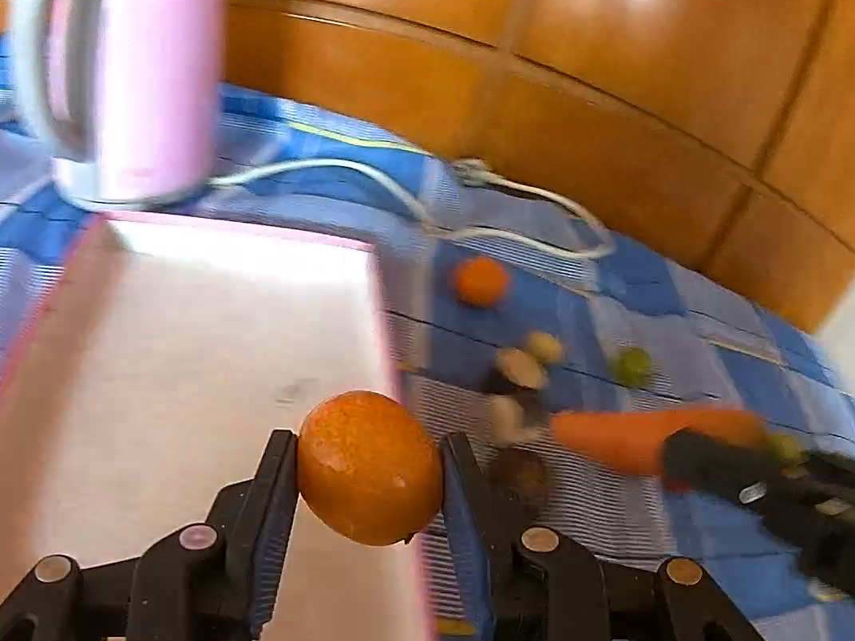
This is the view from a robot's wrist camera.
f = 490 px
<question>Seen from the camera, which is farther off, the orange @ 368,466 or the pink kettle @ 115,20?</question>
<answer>pink kettle</answer>
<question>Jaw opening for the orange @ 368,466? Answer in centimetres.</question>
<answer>3.9</answer>
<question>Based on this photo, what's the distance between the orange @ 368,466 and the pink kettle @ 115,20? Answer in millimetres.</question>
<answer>313</answer>
